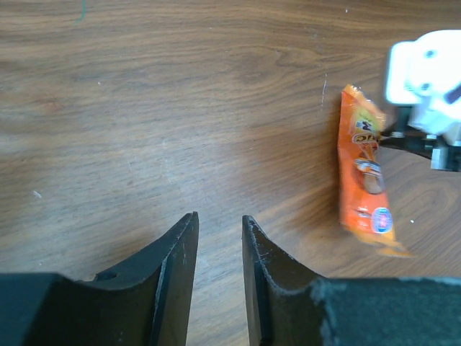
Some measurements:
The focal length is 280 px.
Horizontally, the orange BIC packet is offset from the gripper to the right.
